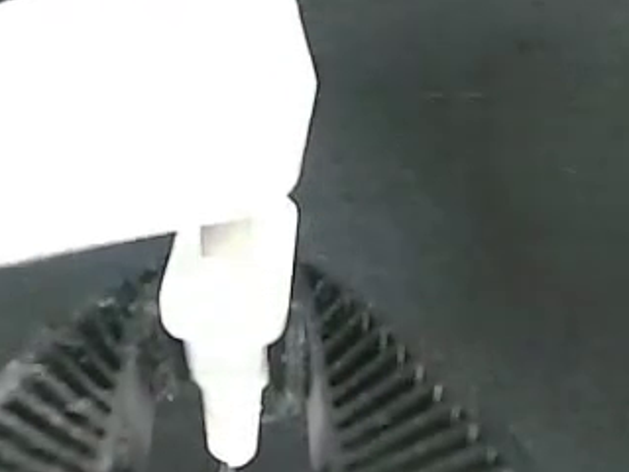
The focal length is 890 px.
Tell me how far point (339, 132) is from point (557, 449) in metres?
0.109

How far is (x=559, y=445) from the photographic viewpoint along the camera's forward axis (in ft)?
0.819

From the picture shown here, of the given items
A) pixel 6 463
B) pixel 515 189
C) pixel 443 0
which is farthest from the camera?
pixel 515 189

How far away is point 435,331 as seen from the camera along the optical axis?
0.232 m

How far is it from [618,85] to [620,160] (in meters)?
0.019

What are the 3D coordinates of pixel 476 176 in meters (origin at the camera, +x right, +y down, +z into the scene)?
(0.039, -0.014, 0.216)

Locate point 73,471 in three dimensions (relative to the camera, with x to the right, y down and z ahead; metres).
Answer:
(-0.024, 0.024, 0.091)

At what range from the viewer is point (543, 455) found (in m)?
0.251

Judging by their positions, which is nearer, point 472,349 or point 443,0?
point 443,0

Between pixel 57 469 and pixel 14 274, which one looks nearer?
pixel 57 469

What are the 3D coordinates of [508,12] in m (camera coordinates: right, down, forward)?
(0.044, -0.050, 0.200)

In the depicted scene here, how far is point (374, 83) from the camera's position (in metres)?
0.205

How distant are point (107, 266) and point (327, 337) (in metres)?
0.118

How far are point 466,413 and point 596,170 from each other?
5.26 inches

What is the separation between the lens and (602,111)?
0.693 ft

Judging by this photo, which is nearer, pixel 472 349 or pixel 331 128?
pixel 331 128

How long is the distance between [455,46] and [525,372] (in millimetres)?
90

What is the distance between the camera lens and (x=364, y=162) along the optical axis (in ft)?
0.697

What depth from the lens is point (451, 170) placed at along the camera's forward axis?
0.215 meters

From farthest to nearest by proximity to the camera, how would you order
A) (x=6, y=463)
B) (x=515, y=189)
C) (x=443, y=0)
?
1. (x=515, y=189)
2. (x=443, y=0)
3. (x=6, y=463)

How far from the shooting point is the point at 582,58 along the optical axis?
0.673ft

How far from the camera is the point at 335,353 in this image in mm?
110
